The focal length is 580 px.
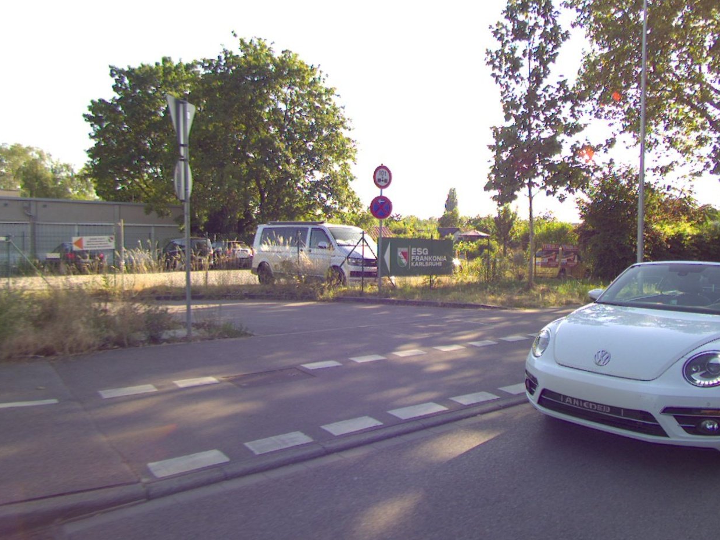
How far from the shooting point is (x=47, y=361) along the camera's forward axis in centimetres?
652

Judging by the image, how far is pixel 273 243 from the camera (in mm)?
15845

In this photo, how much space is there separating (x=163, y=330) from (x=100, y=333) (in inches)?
32.9

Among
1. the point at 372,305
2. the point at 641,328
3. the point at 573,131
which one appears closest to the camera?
the point at 641,328

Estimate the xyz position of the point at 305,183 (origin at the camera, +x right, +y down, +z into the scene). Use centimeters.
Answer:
(-364, -560, 3919)

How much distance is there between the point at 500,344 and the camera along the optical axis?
8.18 m

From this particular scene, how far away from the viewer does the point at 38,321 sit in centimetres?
799

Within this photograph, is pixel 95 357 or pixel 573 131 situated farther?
pixel 573 131

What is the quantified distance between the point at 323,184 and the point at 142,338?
1254 inches

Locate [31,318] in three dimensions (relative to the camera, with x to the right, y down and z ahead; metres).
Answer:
(-4.46, 0.63, 8.12)

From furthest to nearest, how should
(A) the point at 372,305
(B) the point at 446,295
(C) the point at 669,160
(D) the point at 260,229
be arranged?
(C) the point at 669,160, (D) the point at 260,229, (B) the point at 446,295, (A) the point at 372,305

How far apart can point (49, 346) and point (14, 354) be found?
1.45 feet

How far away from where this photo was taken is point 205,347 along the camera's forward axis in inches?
294

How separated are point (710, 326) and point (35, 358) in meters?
6.67

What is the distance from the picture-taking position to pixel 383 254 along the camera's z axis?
595 inches

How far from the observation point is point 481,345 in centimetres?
811

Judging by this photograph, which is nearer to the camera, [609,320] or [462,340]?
[609,320]

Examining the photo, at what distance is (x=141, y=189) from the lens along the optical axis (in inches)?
2558

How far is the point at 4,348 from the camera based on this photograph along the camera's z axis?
6512 mm

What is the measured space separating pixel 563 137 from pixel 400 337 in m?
9.23

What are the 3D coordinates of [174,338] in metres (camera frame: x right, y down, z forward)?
(-2.51, 0.89, 8.03)

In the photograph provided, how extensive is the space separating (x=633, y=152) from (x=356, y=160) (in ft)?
83.8

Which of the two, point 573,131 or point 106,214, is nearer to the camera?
point 573,131
